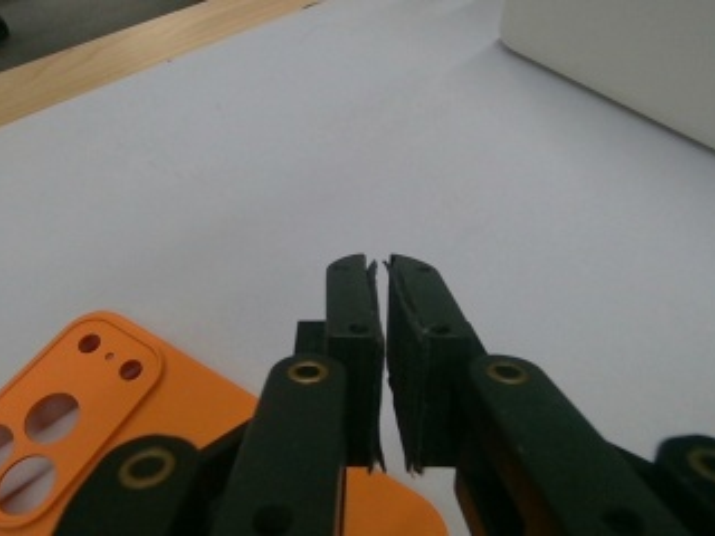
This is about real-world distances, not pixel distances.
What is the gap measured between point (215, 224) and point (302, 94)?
0.360 feet

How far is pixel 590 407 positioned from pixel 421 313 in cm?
13.4

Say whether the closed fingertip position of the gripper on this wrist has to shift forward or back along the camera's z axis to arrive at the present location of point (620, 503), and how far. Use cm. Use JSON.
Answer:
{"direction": "back", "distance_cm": 6.6}

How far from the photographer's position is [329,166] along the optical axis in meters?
0.250

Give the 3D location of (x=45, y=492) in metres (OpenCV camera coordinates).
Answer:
(-0.100, 0.072, 0.148)

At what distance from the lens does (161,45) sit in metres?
0.342

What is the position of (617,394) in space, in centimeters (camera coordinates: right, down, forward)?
(9.6, 4.7, 18.5)

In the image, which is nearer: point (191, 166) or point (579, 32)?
point (191, 166)

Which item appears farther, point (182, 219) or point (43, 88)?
point (43, 88)

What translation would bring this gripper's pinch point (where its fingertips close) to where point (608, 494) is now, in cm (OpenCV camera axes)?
(2.2, 1.4, -6.6)

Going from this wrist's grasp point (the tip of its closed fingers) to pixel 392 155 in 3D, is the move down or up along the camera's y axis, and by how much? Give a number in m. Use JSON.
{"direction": "up", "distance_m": 0.067}

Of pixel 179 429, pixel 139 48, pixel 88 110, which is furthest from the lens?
pixel 139 48

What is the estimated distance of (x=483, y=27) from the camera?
1.126 ft

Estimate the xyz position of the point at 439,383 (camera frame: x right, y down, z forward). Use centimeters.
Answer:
(1.2, 1.7, 7.4)

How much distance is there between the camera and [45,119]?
0.261 metres

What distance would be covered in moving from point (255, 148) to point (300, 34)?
0.121 meters

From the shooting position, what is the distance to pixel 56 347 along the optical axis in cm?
16.6

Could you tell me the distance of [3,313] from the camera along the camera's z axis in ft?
0.616

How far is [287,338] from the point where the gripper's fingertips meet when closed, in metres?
0.084

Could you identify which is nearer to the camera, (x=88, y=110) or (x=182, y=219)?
(x=182, y=219)

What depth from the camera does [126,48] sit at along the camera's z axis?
13.40 inches

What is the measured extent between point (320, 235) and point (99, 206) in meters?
0.108

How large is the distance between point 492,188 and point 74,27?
5.519ft

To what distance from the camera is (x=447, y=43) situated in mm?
328

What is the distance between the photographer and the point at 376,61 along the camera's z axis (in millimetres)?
312

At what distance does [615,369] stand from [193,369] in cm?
15.8

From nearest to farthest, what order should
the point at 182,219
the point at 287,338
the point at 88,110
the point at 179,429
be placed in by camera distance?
the point at 179,429 → the point at 287,338 → the point at 182,219 → the point at 88,110
